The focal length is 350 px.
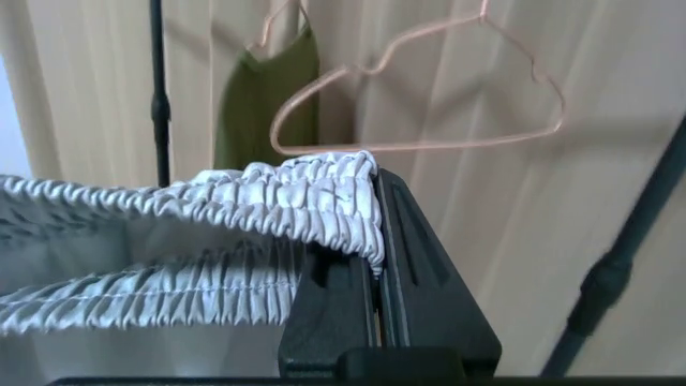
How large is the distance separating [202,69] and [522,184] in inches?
26.94

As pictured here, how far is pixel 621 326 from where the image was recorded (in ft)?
2.089

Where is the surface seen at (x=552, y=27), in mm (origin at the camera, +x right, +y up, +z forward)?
(309, 242, 495)

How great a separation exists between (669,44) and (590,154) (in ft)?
0.550

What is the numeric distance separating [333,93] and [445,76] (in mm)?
206

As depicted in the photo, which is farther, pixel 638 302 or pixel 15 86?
pixel 15 86

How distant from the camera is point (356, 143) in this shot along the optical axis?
2.243ft

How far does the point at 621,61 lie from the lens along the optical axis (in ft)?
1.568

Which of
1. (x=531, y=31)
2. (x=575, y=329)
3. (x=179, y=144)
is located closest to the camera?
(x=575, y=329)

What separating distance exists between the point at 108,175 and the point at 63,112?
20.6cm

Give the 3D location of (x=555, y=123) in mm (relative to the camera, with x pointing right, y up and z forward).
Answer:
(340, 110, 538)

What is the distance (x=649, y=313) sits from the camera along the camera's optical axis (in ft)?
1.997

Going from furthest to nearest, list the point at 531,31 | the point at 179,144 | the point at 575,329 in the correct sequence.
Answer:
1. the point at 179,144
2. the point at 531,31
3. the point at 575,329

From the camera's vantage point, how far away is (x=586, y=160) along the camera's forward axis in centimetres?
54.1

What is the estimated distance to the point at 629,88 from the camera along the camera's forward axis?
48.7cm

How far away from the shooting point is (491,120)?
57.5 cm

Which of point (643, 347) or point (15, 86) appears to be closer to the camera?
point (643, 347)

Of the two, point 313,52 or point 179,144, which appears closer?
point 313,52

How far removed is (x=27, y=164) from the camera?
113.8 cm

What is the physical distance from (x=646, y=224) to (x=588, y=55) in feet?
0.999

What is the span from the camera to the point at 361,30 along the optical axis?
23.68 inches

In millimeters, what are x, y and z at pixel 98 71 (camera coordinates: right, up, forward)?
(-595, 302, 843)

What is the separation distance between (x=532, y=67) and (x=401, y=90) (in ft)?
0.672
